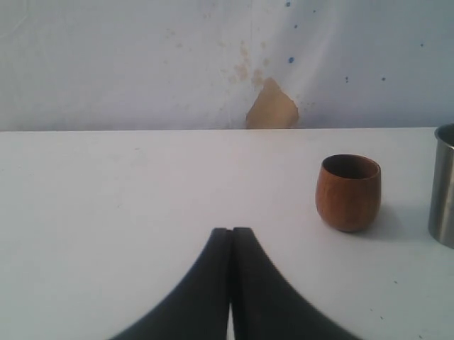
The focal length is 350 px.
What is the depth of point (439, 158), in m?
0.361
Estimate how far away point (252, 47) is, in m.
0.632
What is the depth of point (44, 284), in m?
0.376
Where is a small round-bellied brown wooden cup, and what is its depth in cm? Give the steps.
Position in the image: (349, 184)
Opposite edges: (348, 154), (348, 231)
Apparent size = 231 − 154 = 77 px
Physical size ≈ 9.1 cm
Depth = focal length × physical size / apparent size = 350 × 9.1 / 77 = 41.4 cm
